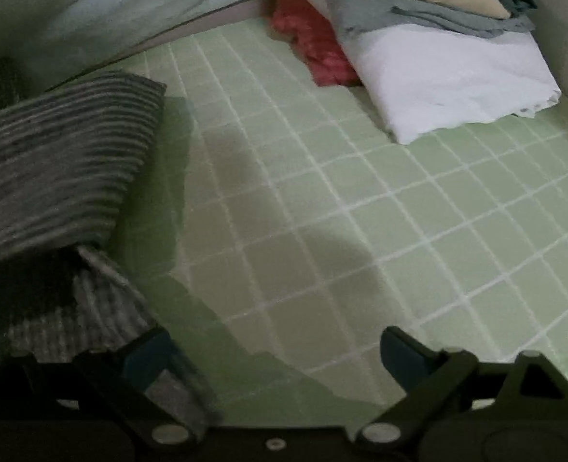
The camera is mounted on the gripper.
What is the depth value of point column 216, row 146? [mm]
That's 305mm.
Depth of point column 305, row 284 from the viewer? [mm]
Maybe 218mm.
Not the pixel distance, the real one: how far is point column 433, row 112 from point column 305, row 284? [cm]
Approximately 18.3cm.
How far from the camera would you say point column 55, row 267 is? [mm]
Depth: 237mm.
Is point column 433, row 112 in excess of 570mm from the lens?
nope
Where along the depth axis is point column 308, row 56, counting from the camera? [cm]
It's about 36.7cm away.
